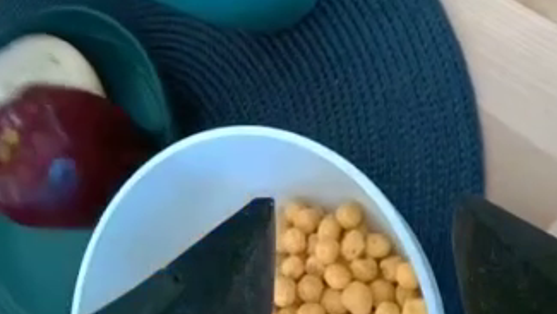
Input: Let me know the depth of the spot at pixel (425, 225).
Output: 0.241 m
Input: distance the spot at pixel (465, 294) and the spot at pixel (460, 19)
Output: 0.177 m
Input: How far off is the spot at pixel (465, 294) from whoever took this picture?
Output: 0.099 m
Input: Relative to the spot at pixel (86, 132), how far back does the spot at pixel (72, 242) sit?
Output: 0.077 m
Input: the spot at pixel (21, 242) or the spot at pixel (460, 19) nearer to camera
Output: The spot at pixel (460, 19)
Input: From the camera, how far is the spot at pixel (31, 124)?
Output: 0.253 m
